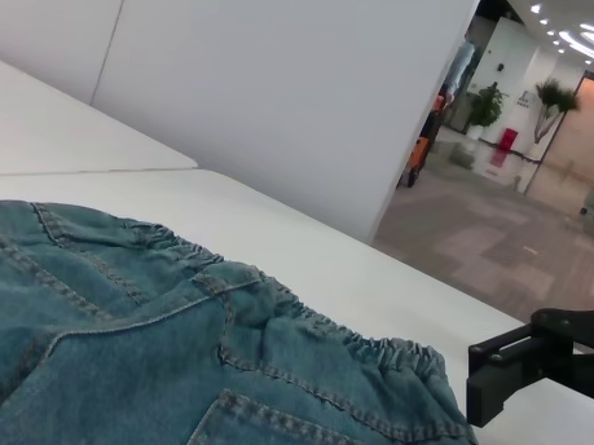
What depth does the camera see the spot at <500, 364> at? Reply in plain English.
From where the picture was taken, the spot at <500, 364> is about 38cm away.
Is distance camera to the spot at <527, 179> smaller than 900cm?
yes
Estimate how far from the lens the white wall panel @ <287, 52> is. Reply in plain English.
In this image, the depth of the white wall panel @ <287, 52> is roughly 90cm.
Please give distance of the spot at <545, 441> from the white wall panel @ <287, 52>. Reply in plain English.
The segment joining the spot at <545, 441> and the white wall panel @ <287, 52> has a length of 54cm.
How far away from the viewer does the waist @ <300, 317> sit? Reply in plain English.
The waist @ <300, 317> sits 50cm from the camera.
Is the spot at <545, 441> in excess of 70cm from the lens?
no
